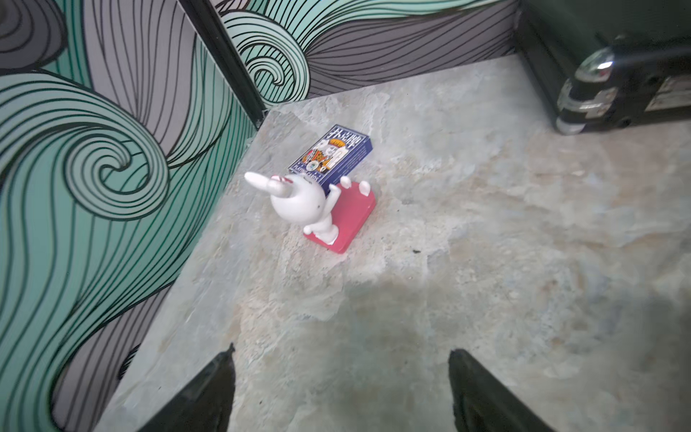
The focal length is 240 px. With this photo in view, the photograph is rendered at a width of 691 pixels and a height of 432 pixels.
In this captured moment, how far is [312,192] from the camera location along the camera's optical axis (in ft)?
0.590

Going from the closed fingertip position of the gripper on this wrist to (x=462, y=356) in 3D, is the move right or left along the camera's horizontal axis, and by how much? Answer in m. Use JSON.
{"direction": "right", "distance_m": 0.043}

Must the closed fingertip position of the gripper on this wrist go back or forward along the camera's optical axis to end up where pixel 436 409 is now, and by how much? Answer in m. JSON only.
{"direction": "forward", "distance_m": 0.052}

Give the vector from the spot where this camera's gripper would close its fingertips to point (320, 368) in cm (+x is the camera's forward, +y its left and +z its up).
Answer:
(8.8, 1.5, -5.4)

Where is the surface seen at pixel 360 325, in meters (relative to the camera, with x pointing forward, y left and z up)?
(0.191, -0.016, -0.077)

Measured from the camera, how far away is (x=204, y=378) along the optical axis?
0.249ft

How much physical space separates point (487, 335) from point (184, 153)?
415 millimetres

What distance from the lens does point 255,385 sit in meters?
0.193

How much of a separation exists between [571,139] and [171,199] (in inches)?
18.14

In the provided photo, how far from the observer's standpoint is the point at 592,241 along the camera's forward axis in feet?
0.556

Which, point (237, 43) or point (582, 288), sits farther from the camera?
point (237, 43)

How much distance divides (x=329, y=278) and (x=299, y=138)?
0.786 feet

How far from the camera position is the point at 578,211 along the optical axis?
18.3cm

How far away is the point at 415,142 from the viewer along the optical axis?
0.936 feet

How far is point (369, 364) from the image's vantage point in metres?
0.174

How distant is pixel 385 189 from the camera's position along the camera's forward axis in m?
0.260

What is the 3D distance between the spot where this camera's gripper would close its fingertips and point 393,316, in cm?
10.1

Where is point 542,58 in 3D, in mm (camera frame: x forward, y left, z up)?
(250, -209, 157)

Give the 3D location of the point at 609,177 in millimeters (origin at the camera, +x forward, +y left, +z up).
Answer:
(190, -212, 32)

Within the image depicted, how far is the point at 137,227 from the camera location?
296mm

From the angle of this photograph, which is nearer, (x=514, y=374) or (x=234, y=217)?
(x=514, y=374)

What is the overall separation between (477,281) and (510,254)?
33mm

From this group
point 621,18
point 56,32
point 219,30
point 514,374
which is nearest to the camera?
point 514,374

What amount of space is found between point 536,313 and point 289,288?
0.193 metres

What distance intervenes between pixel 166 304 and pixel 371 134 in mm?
316

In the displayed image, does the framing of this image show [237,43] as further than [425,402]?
Yes

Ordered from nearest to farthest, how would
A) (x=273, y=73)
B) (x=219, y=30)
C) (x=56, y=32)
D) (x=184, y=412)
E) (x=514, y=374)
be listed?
1. (x=184, y=412)
2. (x=514, y=374)
3. (x=56, y=32)
4. (x=219, y=30)
5. (x=273, y=73)
